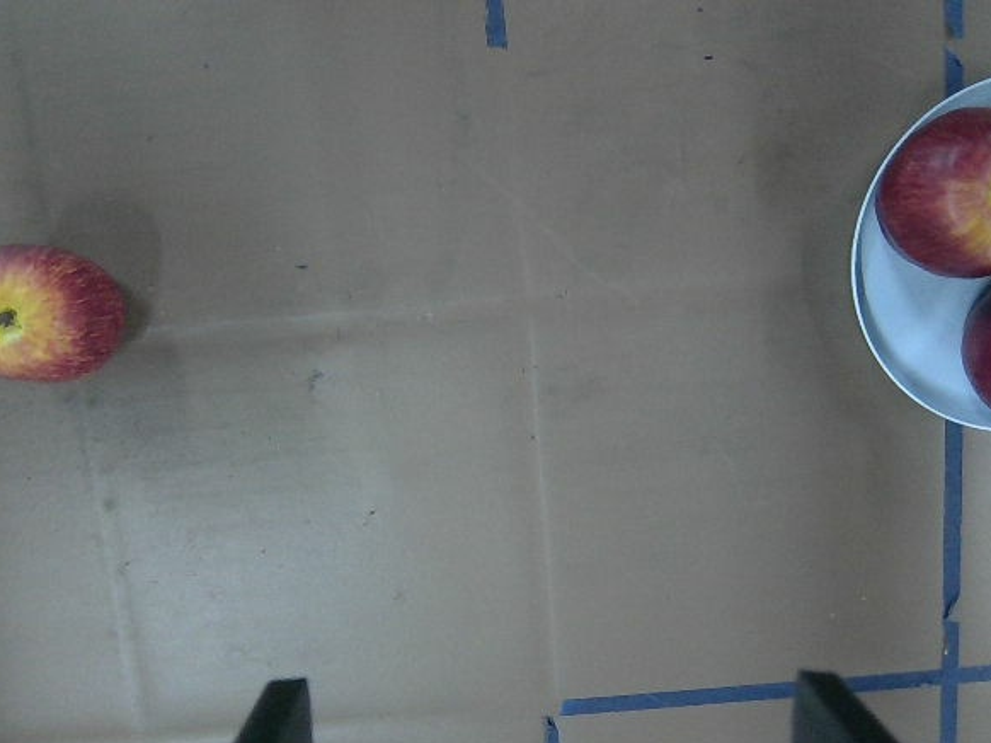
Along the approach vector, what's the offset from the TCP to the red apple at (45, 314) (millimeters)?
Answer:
221
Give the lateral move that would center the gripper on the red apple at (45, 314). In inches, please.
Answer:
8.7 to the left
